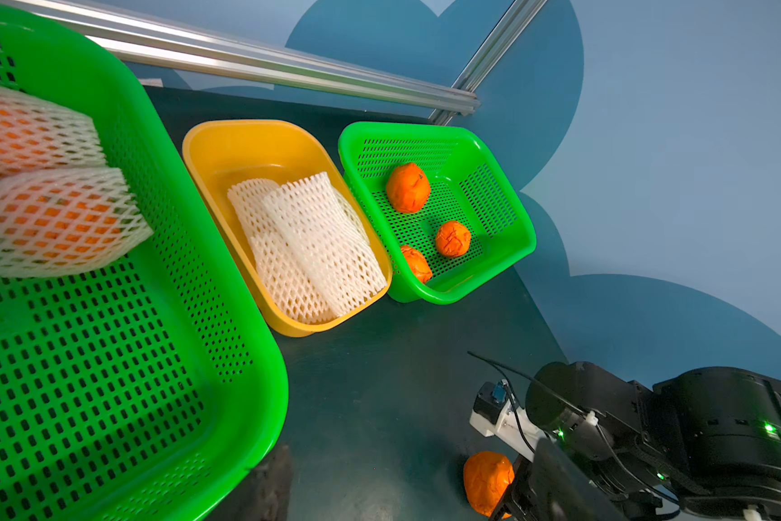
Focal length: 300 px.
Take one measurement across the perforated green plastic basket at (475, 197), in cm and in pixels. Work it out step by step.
Actual span ≈ 26.0 cm
Edge pixels: (409, 124), (472, 290)
Apparent span = √((472 - 409)² + (290 - 124)²) = 178 px
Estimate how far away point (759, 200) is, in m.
0.44
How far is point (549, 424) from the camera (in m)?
0.25
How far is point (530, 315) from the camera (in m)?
0.63
